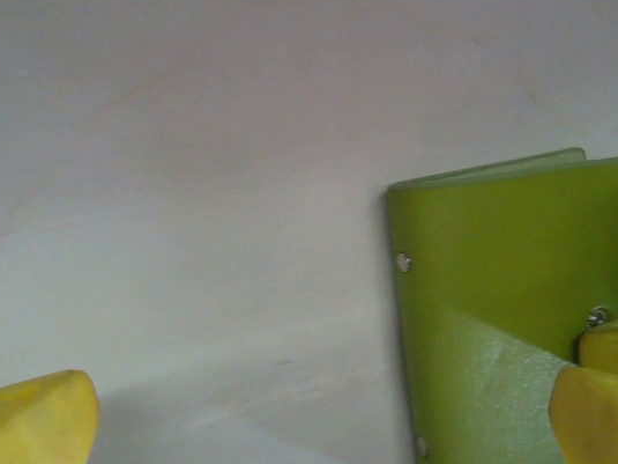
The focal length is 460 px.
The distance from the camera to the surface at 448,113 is 142 mm.
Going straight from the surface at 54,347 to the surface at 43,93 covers 68 mm.
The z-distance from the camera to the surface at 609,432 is 75 mm.
